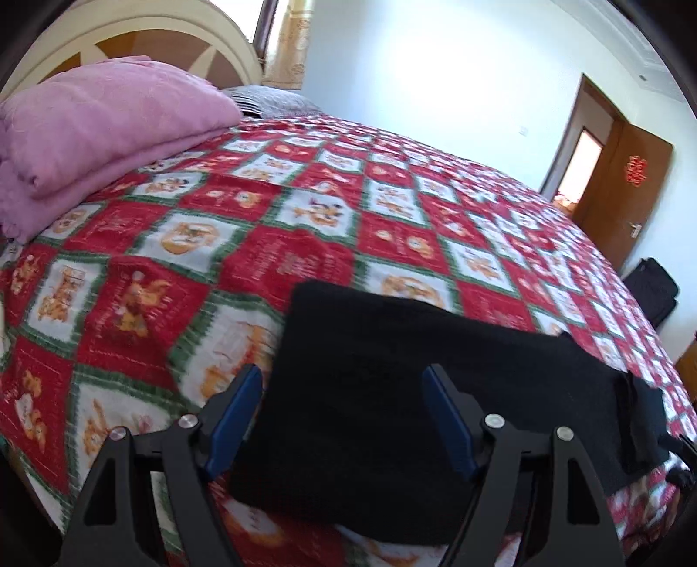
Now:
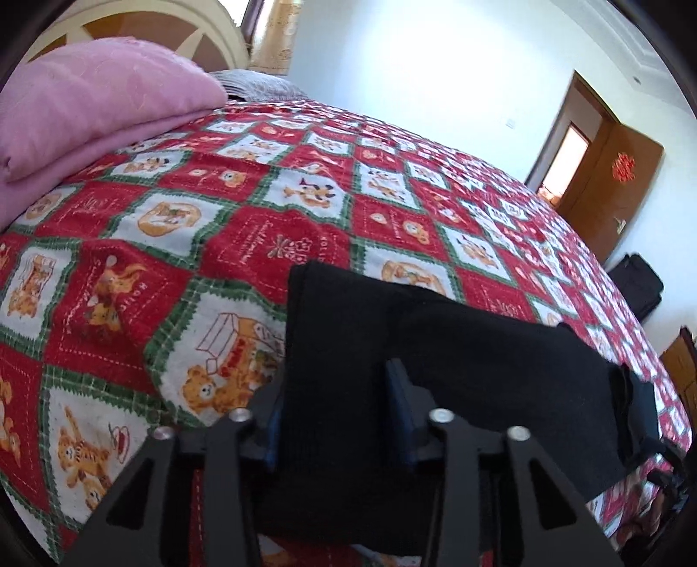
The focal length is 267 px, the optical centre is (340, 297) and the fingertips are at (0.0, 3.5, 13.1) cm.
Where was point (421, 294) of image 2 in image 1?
[417, 307]
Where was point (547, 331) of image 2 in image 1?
[548, 340]
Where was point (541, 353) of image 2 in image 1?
[540, 362]
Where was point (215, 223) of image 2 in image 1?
[231, 243]
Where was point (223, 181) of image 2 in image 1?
[238, 202]
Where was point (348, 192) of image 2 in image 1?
[355, 210]
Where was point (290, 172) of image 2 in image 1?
[301, 192]
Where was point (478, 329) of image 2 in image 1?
[475, 339]
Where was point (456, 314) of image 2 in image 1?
[453, 325]
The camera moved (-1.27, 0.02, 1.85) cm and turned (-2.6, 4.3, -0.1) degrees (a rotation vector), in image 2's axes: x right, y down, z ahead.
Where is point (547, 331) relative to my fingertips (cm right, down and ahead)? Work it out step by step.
Match in image 1: (548, 340)
Lens distortion: too large to triangulate
Depth by eye ≈ 16.8 cm
Right of the camera ≈ 16.8 cm
Down from the camera ≈ 2.7 cm
Offset = (right, down, depth) − fingertips = (16.8, 2.7, 16.8) − (0.0, 3.5, 13.1) = (16.8, -0.8, 3.7) cm
Between the fingers? no
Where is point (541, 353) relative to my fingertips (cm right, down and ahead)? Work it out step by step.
Match in image 1: (540, 362)
Lens distortion: too large to triangulate
Depth by eye ≈ 15.0 cm
Right of the camera ≈ 14.5 cm
Down from the camera ≈ 4.0 cm
Offset = (right, down, depth) − fingertips = (14.5, 4.0, 15.0) − (0.0, 3.5, 13.1) = (14.5, 0.5, 1.9) cm
Between the fingers? no
